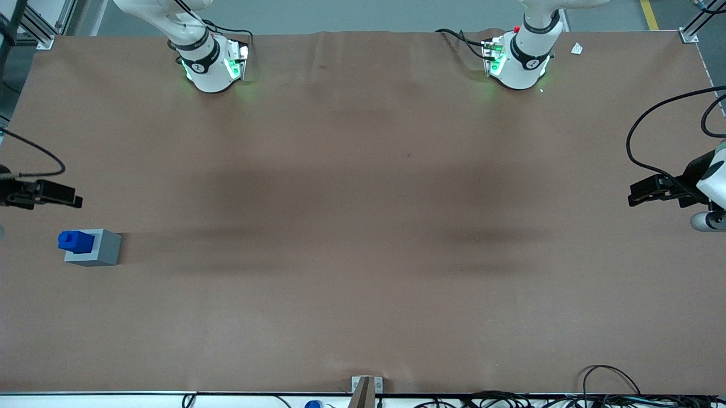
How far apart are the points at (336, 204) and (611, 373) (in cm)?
86.3
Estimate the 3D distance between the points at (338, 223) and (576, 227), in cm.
70.6
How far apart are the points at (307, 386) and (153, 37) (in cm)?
133.0
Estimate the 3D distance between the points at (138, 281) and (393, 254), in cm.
73.5
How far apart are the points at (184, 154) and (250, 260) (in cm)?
43.6
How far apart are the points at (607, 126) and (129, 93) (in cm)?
162.0
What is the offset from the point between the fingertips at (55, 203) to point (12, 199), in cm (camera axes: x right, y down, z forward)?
0.8, -0.7, -9.5
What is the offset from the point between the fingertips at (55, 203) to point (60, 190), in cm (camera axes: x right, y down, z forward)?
6.7, -2.2, -7.2
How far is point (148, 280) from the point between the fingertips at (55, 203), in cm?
44.0
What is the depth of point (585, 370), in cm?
96.4
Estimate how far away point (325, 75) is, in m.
1.30
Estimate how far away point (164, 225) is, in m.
1.13
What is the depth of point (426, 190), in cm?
115.0
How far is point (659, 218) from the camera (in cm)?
111.1
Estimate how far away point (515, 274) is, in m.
1.05
